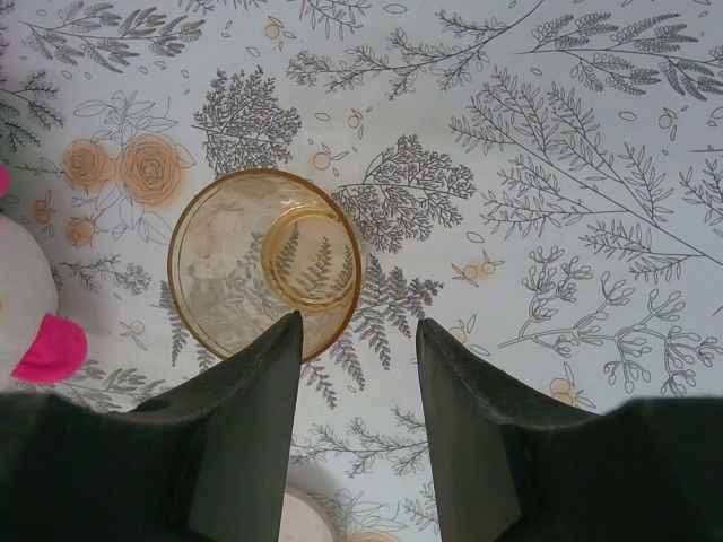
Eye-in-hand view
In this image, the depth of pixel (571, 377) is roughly 22.1 cm.
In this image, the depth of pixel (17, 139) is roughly 25.9 cm.
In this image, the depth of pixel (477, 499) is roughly 7.0 cm.
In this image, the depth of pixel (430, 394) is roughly 11.4 cm.
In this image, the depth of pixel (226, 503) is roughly 7.0 cm.
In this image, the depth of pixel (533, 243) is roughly 21.9 cm.
